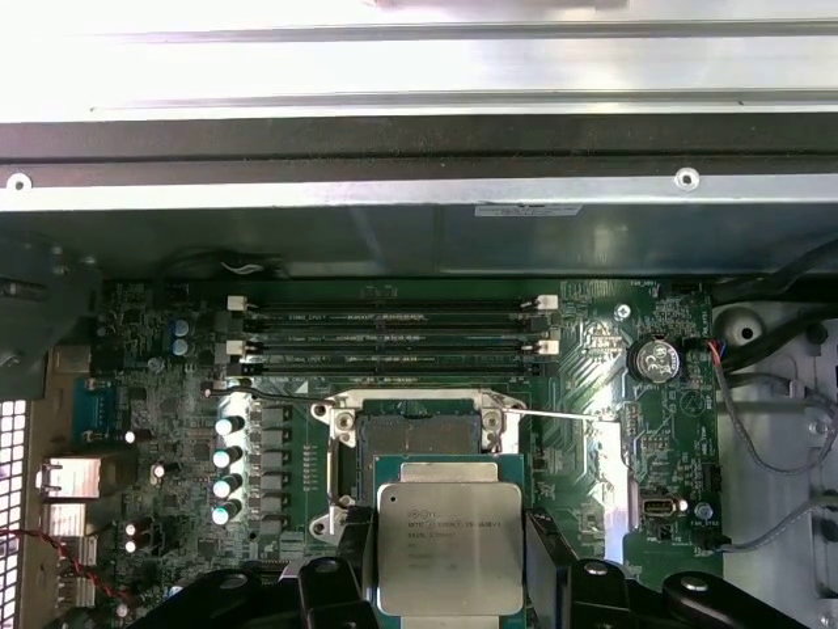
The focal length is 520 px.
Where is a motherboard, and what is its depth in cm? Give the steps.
Position in the image: (257, 399)
Endpoints: (132, 453), (715, 420)
Span in the image = sqrt((715 - 132)^2 + (453 - 420)^2) = 584 px
Actual span ≈ 28.2 cm
Distance = focal length * actual span / span in the image = 520 * 28.2 / 584 = 25.1 cm
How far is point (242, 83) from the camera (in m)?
0.283
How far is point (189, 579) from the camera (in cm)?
24.3
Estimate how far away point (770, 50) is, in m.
0.277
